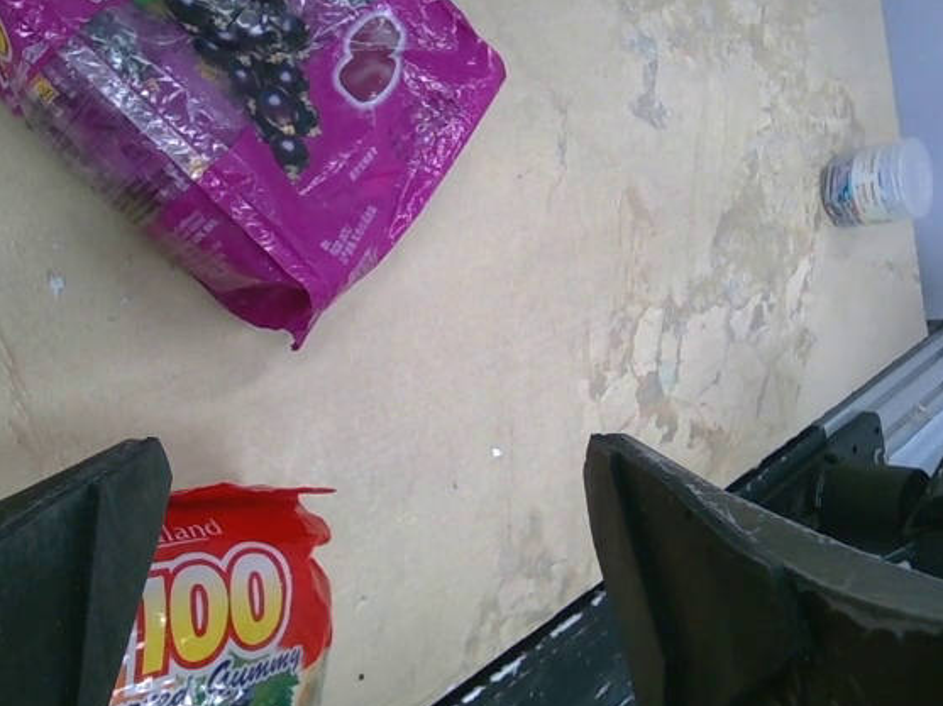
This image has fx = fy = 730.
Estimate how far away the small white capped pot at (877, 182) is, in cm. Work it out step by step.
True span: about 5.5 cm
Opposite edges: (872, 148), (880, 222)
Apparent span = sqrt((880 - 872)^2 + (222 - 148)^2) = 74 px
Distance = focal length * true span / apparent span = 730 * 5.5 / 74 = 54.3 cm
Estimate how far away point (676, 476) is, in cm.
11.3
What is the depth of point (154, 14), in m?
0.22
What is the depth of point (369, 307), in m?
0.32
